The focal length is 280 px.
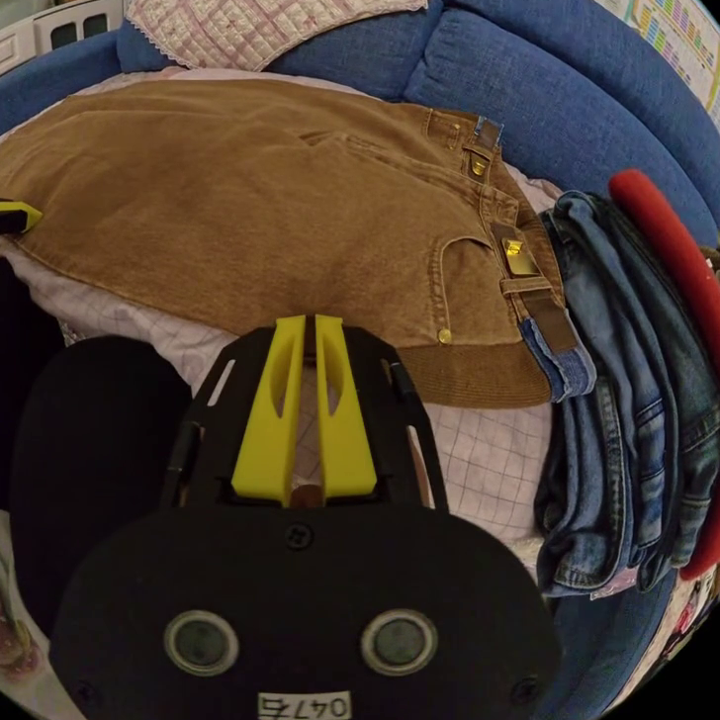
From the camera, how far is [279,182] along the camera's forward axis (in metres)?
0.436

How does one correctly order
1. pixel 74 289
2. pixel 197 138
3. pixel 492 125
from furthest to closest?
pixel 492 125 > pixel 197 138 > pixel 74 289

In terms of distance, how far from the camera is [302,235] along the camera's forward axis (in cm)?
40.9

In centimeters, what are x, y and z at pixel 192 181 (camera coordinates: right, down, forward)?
(-31.5, -33.9, 39.9)

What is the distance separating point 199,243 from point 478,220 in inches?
23.24

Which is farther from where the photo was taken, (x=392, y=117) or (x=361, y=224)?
(x=392, y=117)

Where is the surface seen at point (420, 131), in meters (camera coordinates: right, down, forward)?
(0.242, -0.780, 0.761)

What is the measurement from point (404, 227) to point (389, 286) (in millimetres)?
142

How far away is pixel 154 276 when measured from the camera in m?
0.323

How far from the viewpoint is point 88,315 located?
301mm

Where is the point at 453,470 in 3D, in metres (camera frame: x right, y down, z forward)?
(0.138, 0.160, 0.384)

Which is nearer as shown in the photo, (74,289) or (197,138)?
(74,289)

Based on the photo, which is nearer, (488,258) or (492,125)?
(488,258)

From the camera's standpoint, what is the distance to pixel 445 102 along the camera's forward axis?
2.528 ft

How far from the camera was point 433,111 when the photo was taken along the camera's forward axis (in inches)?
30.23

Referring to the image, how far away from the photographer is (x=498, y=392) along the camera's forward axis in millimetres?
392

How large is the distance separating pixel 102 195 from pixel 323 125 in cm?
63.1

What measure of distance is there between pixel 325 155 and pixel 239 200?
23.7cm

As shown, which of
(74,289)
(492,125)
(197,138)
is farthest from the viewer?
(492,125)

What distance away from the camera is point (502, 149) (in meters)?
0.829

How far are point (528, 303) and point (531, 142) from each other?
85.4 centimetres

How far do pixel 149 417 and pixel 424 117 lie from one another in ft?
3.896

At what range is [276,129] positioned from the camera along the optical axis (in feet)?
1.678
